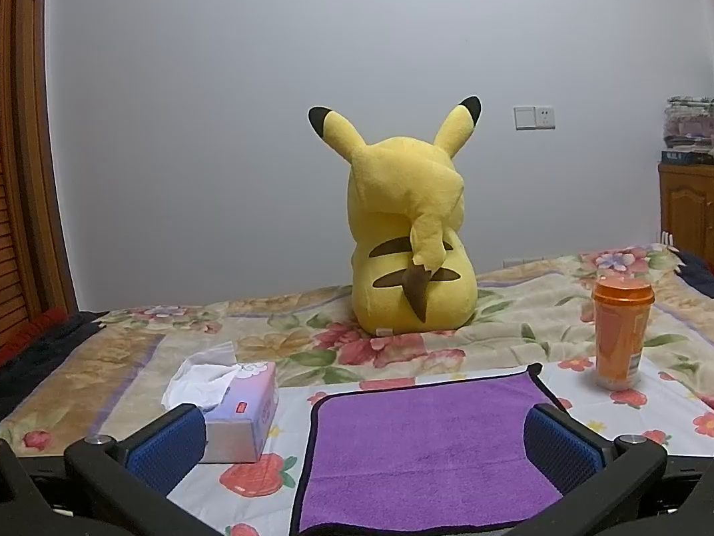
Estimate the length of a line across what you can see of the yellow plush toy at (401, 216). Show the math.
Physical span ≈ 35.0 cm
Edges: (396, 137), (409, 331)
Span in the image = √((409 - 396)² + (331 - 137)²) = 194 px
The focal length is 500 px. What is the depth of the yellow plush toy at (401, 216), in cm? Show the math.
Distance from the camera = focal length × physical span / span in the image = 500 × 35.0 / 194 = 90.2 cm
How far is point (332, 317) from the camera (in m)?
1.019
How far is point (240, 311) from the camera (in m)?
1.098
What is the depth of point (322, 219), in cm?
185.6
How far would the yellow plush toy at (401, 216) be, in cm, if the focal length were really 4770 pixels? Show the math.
Distance from the camera = focal length × physical span / span in the image = 4770 × 35.0 / 194 = 860.6 cm
